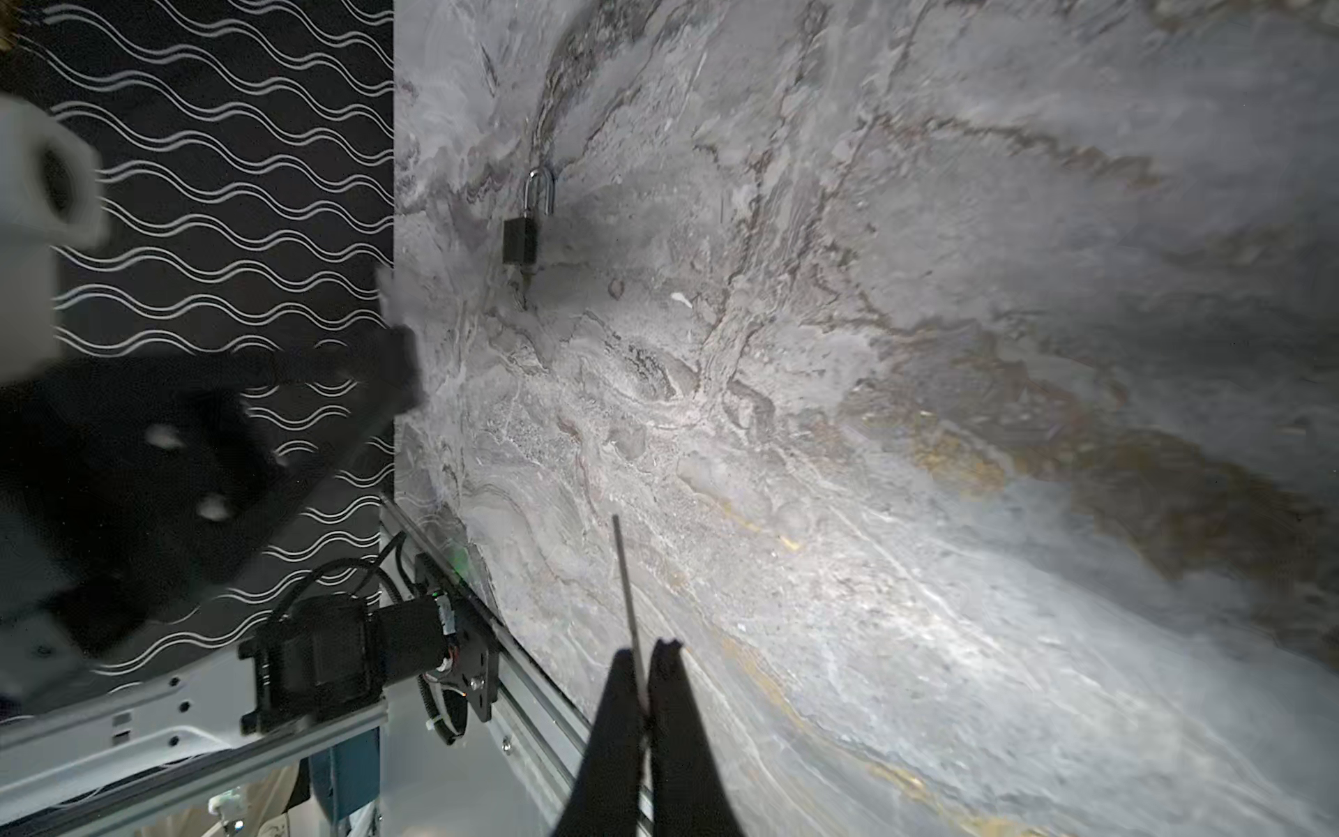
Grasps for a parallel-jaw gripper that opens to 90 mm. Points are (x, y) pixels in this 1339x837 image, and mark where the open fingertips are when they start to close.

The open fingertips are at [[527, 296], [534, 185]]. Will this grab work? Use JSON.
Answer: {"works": true}

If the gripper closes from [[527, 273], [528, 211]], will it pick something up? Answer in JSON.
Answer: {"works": true}

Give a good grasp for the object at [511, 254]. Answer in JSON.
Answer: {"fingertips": [[520, 287], [528, 196]]}

